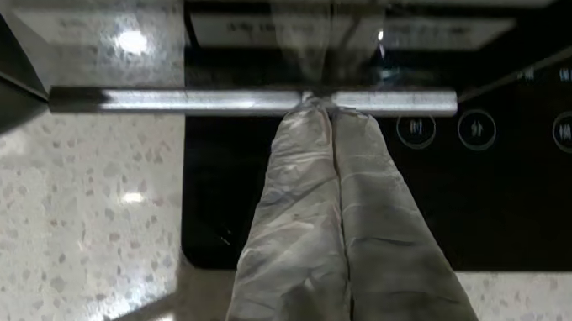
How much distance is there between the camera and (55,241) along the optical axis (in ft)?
0.531

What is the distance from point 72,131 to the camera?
0.542ft

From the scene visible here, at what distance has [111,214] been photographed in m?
0.164

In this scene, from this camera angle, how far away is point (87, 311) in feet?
0.527

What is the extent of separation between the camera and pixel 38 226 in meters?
0.162

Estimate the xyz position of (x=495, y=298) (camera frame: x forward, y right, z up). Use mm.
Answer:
(167, 63, -42)

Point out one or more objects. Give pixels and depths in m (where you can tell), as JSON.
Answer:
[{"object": "black keypad panel", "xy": [522, 202], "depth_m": 0.166}, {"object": "silver strip", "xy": [157, 99]}]

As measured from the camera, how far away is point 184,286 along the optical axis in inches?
6.43

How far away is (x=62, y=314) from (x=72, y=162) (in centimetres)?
4.5

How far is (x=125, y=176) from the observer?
0.165 m

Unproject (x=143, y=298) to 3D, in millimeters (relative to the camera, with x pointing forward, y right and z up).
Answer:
(162, -43, -41)

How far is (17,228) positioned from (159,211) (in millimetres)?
42

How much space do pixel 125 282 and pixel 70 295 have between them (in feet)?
0.054

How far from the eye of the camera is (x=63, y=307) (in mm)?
160

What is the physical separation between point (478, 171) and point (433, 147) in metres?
0.015
